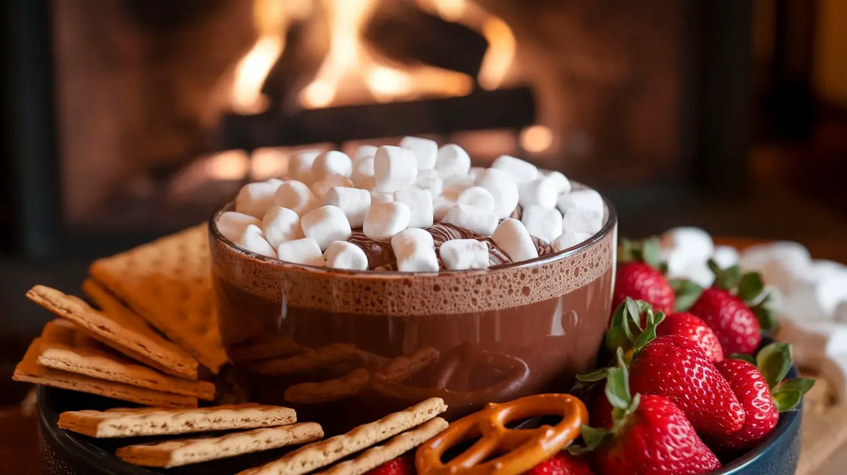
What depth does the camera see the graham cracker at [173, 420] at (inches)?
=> I'd say 15.9 in.
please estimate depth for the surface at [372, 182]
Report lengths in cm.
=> It's about 45.1 cm away.
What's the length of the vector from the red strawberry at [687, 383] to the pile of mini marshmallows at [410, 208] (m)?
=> Around 0.104 m, point to point.
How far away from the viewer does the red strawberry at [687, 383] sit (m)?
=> The camera is 0.414 m from the red strawberry at [687, 383].
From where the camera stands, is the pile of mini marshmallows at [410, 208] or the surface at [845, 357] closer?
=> The pile of mini marshmallows at [410, 208], I think.
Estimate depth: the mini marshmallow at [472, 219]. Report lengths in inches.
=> The depth is 16.8 in.
